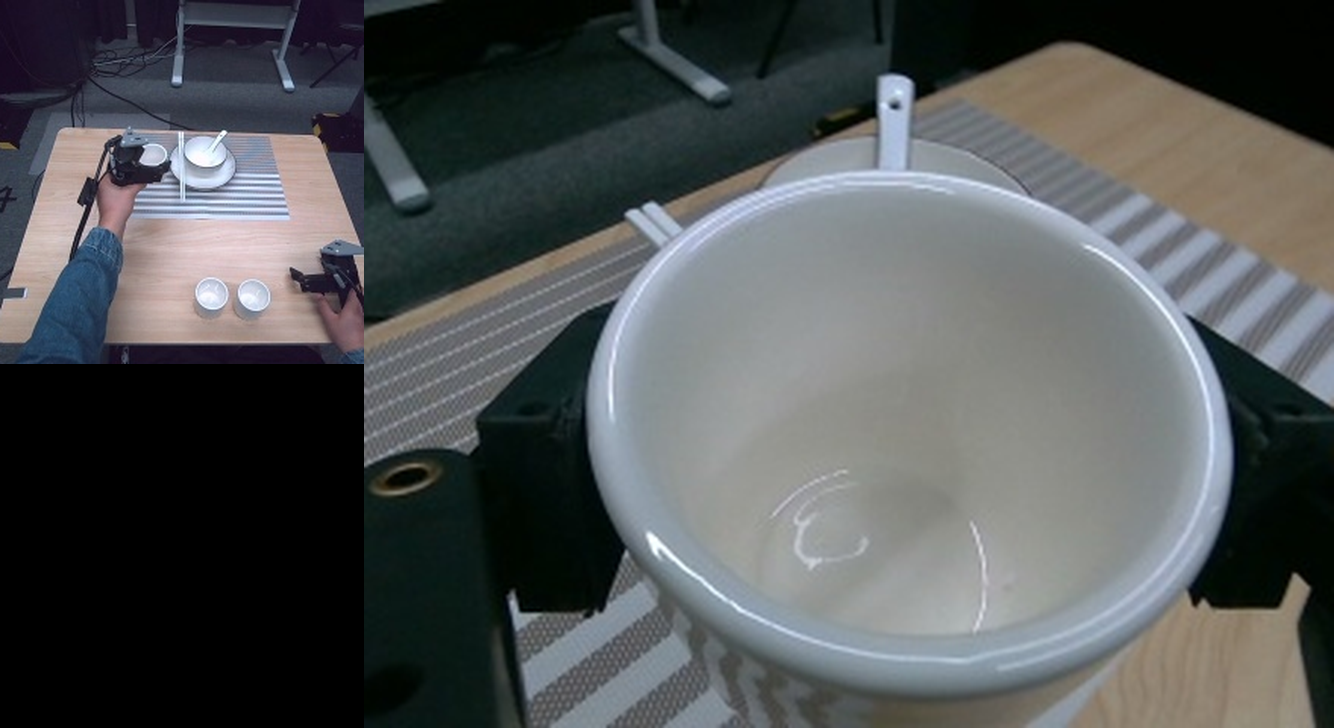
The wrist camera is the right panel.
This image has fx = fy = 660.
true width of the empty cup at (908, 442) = 7.0 cm
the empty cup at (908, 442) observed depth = 12.3 cm
